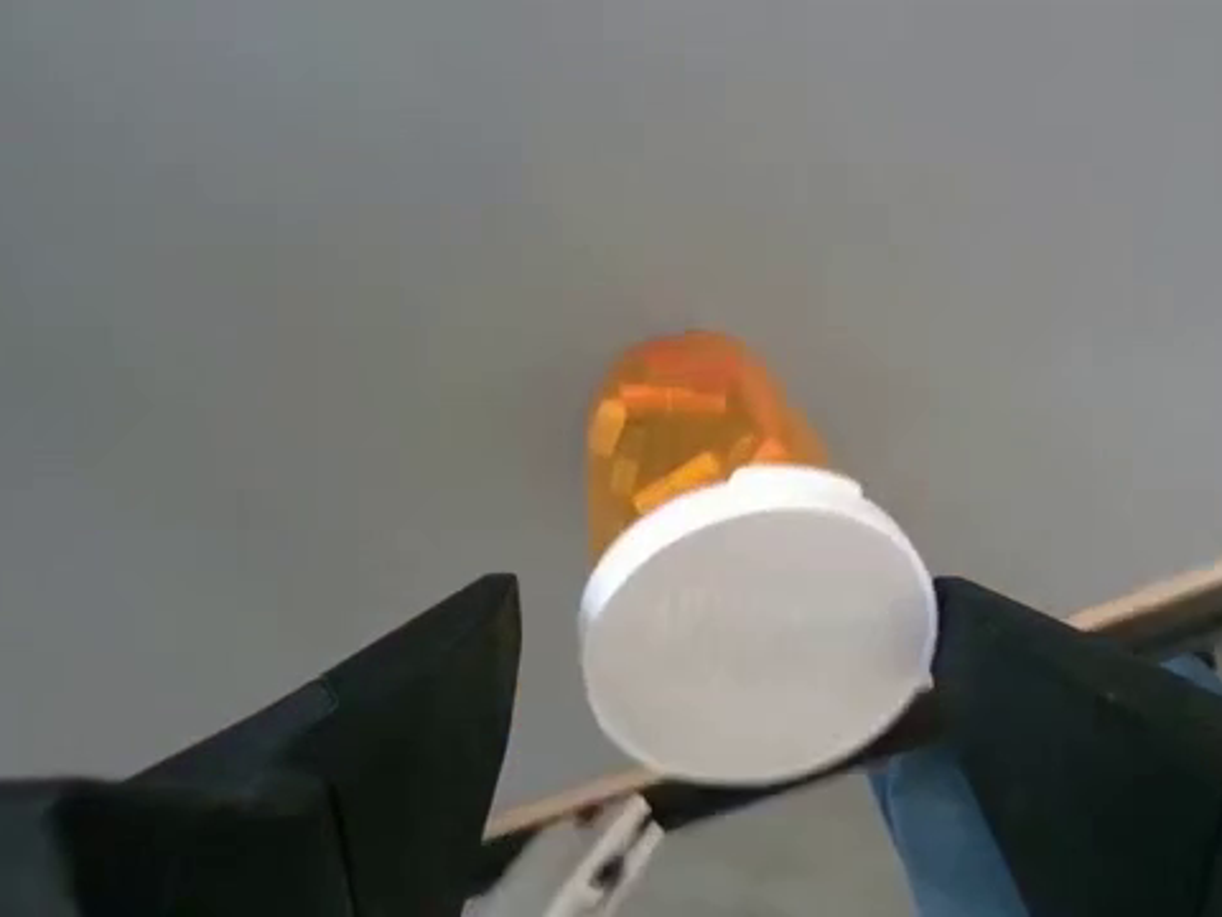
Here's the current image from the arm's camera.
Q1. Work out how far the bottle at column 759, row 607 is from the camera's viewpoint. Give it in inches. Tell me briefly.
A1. Looks like 4.0 in.

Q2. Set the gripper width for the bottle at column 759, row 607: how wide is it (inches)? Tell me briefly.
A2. 1.5 in or so.

